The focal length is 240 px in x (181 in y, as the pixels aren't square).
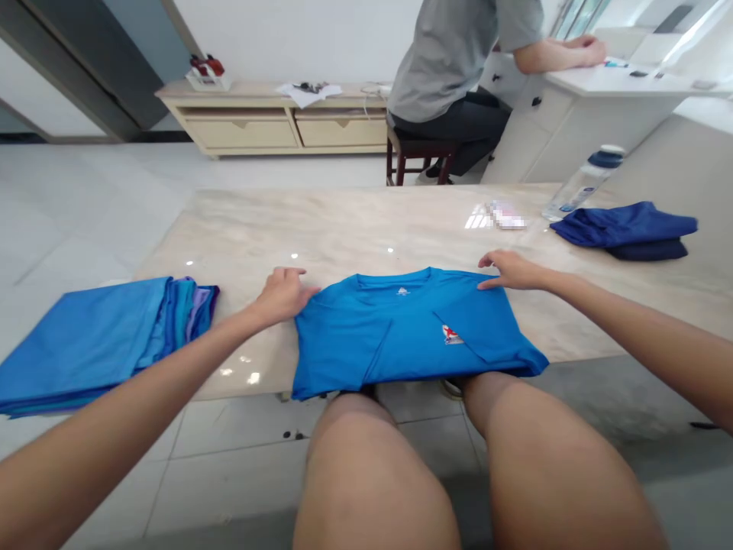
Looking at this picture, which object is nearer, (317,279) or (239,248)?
(317,279)

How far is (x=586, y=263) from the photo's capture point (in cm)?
51.4

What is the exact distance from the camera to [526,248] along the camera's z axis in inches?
22.58

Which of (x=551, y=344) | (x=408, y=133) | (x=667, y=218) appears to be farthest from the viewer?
(x=408, y=133)

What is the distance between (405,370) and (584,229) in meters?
0.619

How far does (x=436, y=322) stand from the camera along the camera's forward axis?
43.1cm

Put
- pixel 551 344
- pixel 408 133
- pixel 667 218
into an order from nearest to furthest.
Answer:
pixel 551 344 < pixel 667 218 < pixel 408 133

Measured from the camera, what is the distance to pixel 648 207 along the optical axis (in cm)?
51.5

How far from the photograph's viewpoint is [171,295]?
1.470 ft

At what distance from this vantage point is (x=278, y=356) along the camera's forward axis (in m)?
0.416

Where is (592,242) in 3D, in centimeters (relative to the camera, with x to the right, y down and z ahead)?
(54.4, -10.2, 50.6)

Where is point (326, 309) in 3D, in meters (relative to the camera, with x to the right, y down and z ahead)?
(-0.073, 0.088, 0.463)

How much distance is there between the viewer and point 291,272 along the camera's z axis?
0.445 m

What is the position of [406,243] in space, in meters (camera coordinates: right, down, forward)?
(0.103, -0.104, 0.592)

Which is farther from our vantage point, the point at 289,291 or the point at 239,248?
the point at 239,248

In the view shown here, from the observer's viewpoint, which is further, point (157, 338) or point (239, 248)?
point (239, 248)

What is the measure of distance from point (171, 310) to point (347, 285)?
0.286 metres

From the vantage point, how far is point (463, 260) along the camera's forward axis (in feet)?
1.772

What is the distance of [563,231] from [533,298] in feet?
0.979

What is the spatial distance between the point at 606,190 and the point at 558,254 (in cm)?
47.5

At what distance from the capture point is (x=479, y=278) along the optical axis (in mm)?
483

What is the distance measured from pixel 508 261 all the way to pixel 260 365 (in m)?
0.478

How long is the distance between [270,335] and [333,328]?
0.109m
